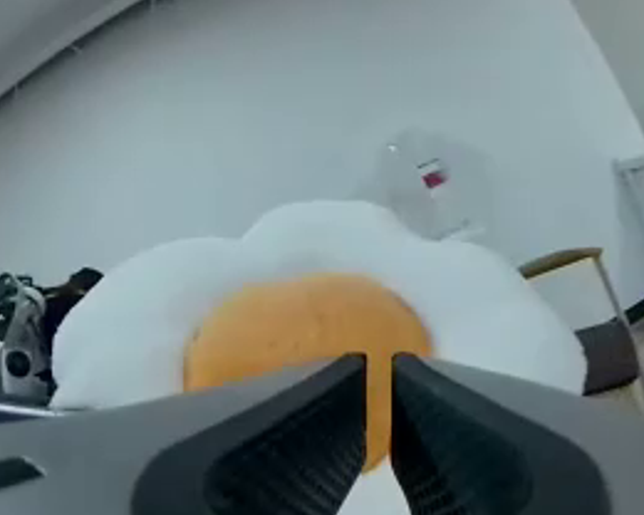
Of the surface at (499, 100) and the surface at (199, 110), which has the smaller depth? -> the surface at (499, 100)
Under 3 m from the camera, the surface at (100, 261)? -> yes
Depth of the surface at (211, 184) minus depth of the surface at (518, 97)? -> 0.32 m
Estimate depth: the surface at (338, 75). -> 1.63 m
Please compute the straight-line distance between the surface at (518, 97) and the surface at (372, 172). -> 0.79 m
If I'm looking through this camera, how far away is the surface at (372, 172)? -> 1.65 m
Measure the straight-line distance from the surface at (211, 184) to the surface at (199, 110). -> 0.39 m
